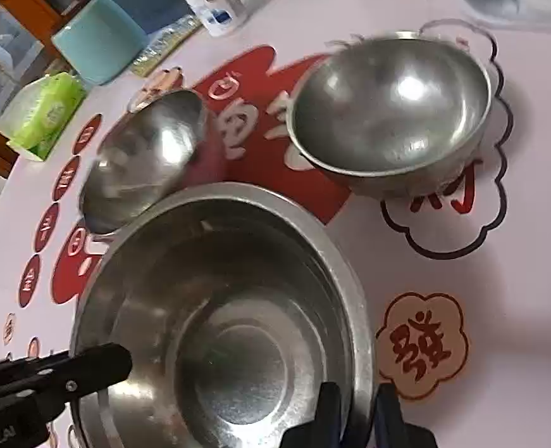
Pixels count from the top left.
Judging by depth only, is the spot at pixel <250, 90> nearer to the viewer than the spot at pixel <272, 5>? (Y/N)
Y
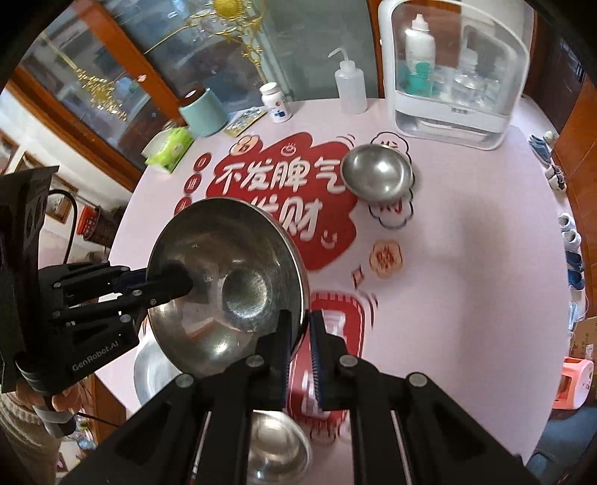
Judging by depth only, is the spot at pixel <452, 186> nearer to the viewer than the spot at pixel <134, 209>? (Y/N)
Y
